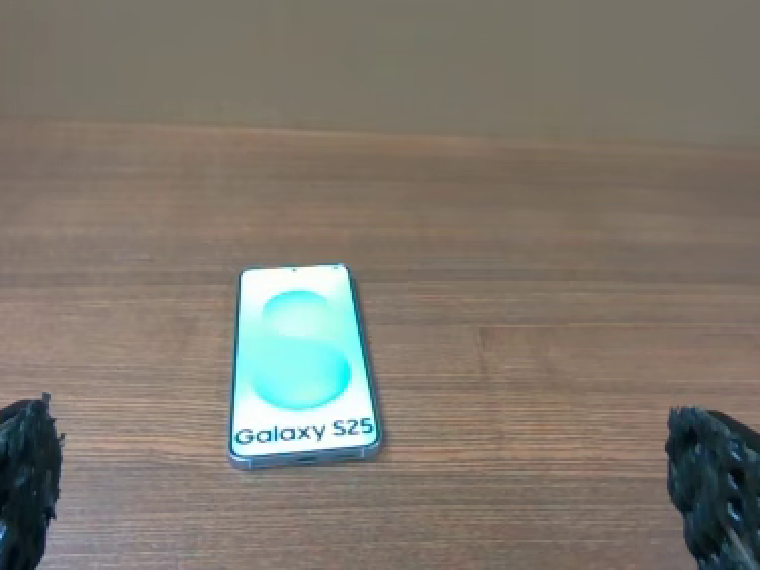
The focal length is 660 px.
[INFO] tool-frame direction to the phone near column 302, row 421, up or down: down
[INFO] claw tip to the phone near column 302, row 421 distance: 23 cm
